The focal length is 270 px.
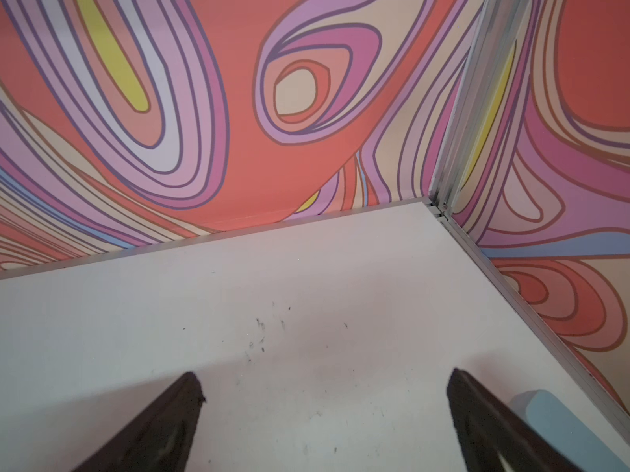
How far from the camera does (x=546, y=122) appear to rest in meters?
0.307

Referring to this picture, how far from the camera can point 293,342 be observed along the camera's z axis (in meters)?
0.300

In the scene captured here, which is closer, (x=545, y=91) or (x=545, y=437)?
(x=545, y=437)

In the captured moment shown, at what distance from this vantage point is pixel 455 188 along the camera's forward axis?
47.5cm

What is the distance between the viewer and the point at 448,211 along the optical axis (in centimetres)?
50.5

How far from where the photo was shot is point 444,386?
26.0 cm

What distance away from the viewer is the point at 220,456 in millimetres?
230

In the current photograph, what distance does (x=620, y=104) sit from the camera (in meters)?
0.240

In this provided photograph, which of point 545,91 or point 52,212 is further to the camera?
point 52,212

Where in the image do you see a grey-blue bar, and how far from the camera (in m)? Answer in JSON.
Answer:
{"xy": [547, 412], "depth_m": 0.185}

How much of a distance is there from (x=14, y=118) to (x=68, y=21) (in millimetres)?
128

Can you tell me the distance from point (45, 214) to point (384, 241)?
48.9cm

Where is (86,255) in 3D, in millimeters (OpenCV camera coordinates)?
(-366, 30, 433)

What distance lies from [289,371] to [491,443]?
0.232 meters

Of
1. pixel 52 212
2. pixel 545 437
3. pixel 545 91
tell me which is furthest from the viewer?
pixel 52 212

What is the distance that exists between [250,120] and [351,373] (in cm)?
32.3

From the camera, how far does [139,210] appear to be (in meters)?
0.409

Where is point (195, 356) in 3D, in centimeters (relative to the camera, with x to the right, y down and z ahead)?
(-13.0, 12.4, 29.2)
